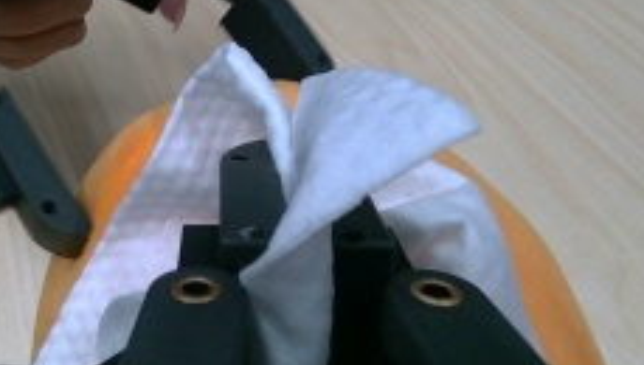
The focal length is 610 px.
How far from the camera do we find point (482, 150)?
0.894ft

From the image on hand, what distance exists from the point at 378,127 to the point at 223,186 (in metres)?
0.02

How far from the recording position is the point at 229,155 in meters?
0.10

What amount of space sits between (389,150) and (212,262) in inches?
1.10

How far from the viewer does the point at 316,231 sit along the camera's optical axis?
74mm

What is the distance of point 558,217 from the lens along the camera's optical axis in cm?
25.5

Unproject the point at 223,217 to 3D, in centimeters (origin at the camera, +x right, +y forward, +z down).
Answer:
(-1.3, 8.0, 0.5)

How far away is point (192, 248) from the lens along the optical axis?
0.08m

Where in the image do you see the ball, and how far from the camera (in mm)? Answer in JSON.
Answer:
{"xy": [116, 178], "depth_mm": 109}

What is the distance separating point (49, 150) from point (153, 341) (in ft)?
0.71

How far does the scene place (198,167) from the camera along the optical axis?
4.19 inches

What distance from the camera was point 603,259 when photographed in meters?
0.24

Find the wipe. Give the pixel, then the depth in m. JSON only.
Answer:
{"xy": [355, 138], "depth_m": 0.085}

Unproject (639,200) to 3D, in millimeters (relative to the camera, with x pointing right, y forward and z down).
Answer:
(122, 264, 6)

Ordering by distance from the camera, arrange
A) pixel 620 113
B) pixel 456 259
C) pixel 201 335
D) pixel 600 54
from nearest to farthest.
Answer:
pixel 201 335
pixel 456 259
pixel 620 113
pixel 600 54

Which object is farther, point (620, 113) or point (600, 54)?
point (600, 54)

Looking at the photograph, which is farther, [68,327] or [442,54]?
[442,54]

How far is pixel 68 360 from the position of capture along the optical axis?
0.304 ft

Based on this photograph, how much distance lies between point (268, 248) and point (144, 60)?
24.0cm
